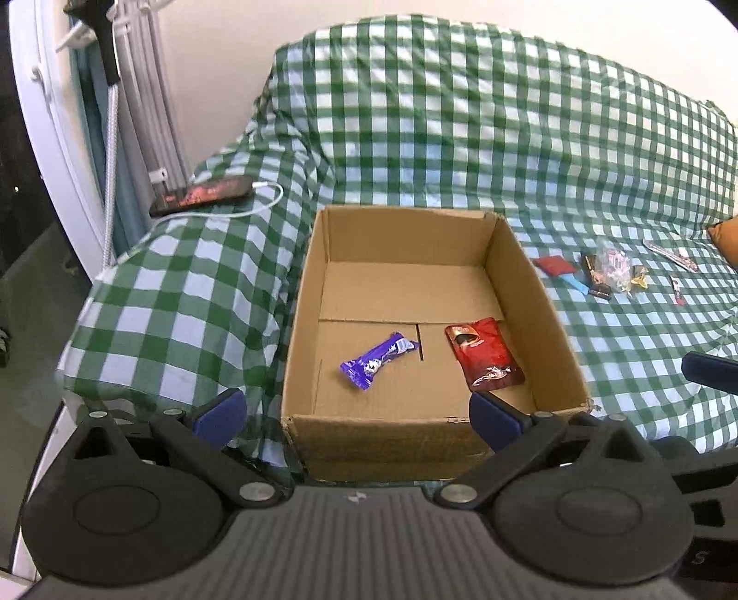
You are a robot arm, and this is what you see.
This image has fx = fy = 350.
### How far is the spot at pixel [527, 64] away from the spot at pixel [544, 114] in millimeters? No need to be exact.
About 124 mm.

### Is the spot at pixel [353, 556] at a shallower depth than the spot at pixel [426, 254]? Answer yes or no.
Yes.

### Estimate the distance from the camera to the spot at pixel [544, 114]. (Unit: millimeters) No need to be exact.
About 607 mm.

### Depth-wise, the spot at pixel [280, 231] or the spot at pixel [306, 467]: which comes first?
The spot at pixel [306, 467].

